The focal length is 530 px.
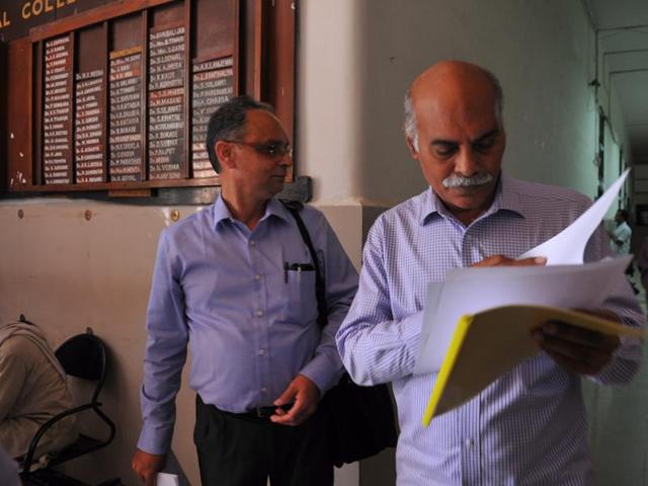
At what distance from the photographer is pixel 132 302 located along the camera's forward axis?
289cm

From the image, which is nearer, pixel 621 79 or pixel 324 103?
pixel 324 103

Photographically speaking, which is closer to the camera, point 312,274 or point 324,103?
point 312,274

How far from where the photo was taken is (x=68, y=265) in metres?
3.19

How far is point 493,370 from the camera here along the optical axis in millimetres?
762

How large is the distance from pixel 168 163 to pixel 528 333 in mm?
2330

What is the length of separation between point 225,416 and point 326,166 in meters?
1.10

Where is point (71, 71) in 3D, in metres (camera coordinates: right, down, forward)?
(-1.47, -1.00, 3.11)

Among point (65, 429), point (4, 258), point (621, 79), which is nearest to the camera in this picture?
point (65, 429)

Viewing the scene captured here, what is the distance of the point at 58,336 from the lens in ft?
10.8

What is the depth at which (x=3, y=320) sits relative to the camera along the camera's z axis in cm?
361

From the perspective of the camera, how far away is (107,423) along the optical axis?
3.00 metres

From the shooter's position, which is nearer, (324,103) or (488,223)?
(488,223)

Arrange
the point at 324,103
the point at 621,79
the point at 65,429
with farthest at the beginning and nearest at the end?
the point at 621,79 → the point at 65,429 → the point at 324,103

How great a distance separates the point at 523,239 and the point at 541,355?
0.24 metres

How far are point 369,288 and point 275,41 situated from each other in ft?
5.16

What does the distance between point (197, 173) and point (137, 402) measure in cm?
134

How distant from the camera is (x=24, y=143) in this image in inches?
133

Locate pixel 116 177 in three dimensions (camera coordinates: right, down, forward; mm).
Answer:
(-1140, -360, 2939)

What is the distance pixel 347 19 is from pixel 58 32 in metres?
1.93

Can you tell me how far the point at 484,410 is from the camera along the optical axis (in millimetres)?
1037

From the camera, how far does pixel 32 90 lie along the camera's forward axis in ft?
10.8

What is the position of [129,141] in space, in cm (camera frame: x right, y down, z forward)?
(-105, -55, 288)
